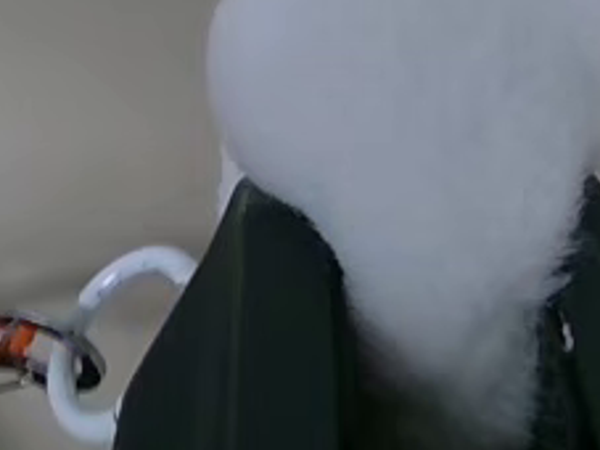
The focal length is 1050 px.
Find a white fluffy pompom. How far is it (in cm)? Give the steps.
Position in the image: (432, 41)
Endpoints: (226, 163), (555, 268)
Apparent size = sqrt((555 - 226)^2 + (268 - 163)^2) = 345 px
Real size: about 2.5 cm
Distance from the camera = focal length * real size / apparent size = 1050 * 2.5 / 345 = 7.6 cm
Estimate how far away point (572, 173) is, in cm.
7.1
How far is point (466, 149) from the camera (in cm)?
6.9
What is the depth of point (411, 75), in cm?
7.1
